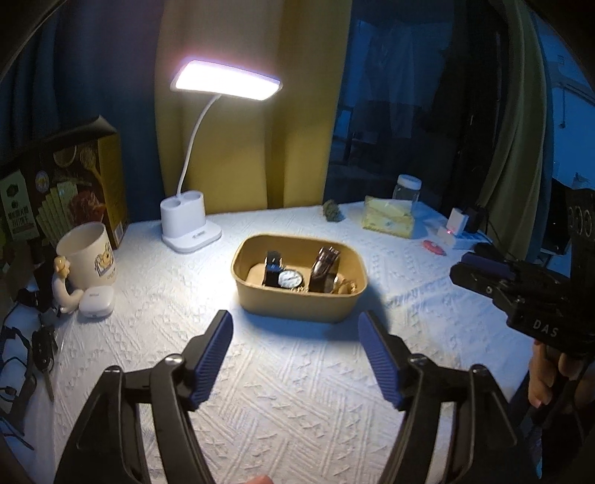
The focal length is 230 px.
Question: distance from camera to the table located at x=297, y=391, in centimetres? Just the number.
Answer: 20.1

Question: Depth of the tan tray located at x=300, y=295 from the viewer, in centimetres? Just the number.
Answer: 24.4

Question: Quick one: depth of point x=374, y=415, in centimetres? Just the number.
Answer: 17.9

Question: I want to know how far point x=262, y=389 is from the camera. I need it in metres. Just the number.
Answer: 0.199

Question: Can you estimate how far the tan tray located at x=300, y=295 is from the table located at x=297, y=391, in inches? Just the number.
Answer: 4.0

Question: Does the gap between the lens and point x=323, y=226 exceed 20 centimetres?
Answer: Yes.

